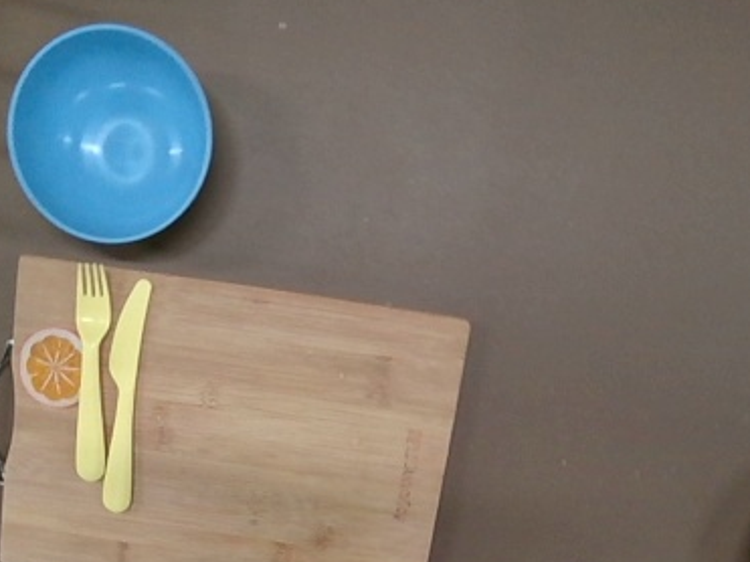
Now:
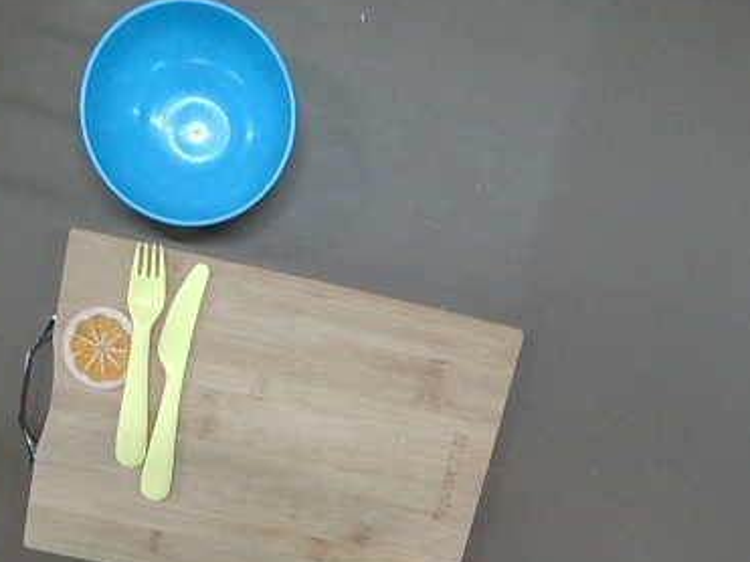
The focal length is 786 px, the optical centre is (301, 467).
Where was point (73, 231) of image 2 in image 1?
[22, 258]
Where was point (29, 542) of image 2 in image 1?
[4, 559]
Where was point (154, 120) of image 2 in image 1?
[85, 145]
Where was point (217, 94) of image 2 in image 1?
[140, 114]
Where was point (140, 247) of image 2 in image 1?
[82, 268]
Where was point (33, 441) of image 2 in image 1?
[1, 461]
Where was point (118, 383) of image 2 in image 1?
[73, 400]
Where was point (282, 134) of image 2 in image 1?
[200, 145]
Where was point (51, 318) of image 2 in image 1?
[9, 342]
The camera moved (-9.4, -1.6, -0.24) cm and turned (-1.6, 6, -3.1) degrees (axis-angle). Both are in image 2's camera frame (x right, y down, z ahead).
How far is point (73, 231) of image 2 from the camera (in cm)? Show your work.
Match in image 1: (22, 258)
Lens distortion: small
With the camera's turn undone = (22, 258) rotated by (1.6, -6, 3.1) degrees = (-64, 207)
Disparity in x = -64 - 73 = -137 px
Pixels from centre = -64 - 301 = -365 px
Depth = (focal length * move right - pixels from centre * move ahead) / disparity = (786 * (-9.4) - (-365) * (-0.24)) / (-137) = (-7388.4 - 87.6) / (-137) = -7476 / (-137) = 54.6 cm
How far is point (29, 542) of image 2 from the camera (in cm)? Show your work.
Match in image 1: (4, 559)
Lens distortion: small
With the camera's turn undone = (4, 559) rotated by (1.6, -6, 3.1) degrees = (-98, 521)
Disparity in x = -98 - 29 = -127 px
Pixels from centre = -98 - 301 = -399 px
Depth = (focal length * move right - pixels from centre * move ahead) / disparity = (786 * (-9.4) - (-399) * (-0.24)) / (-127) = (-7388.4 - 95.76) / (-127) = -7484.16 / (-127) = 58.9 cm
